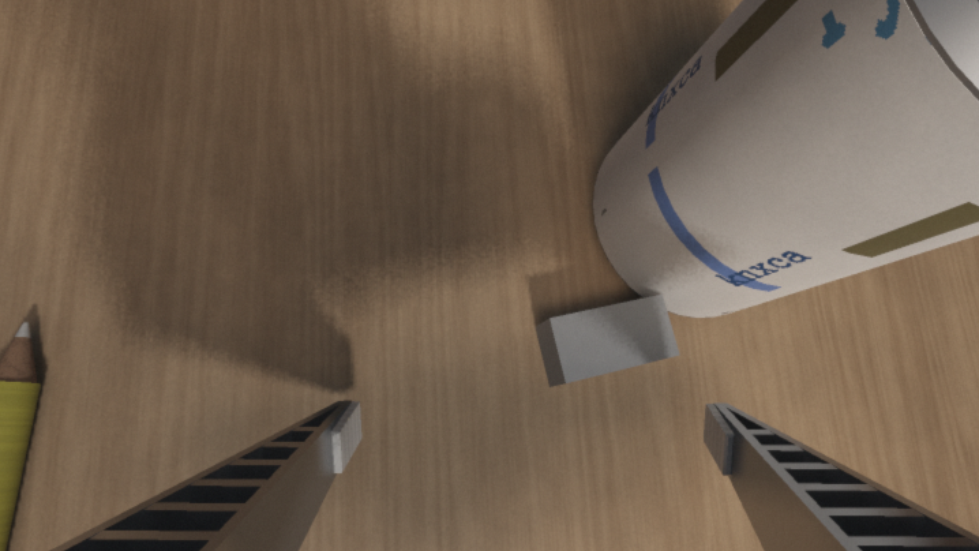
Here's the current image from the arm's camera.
Operator: my fingertips and the can: how far apart?
Robot: 9.4 centimetres
Operator: Right or left: which way to slide the gripper toward the block?
Robot: right
Operator: What is the fingertip distance to the spot at pixel (x=221, y=156)?
Robot: 11.1 centimetres
Operator: sideways move needed to align with the spot at pixel (x=447, y=202)?
Robot: left 2.5 centimetres
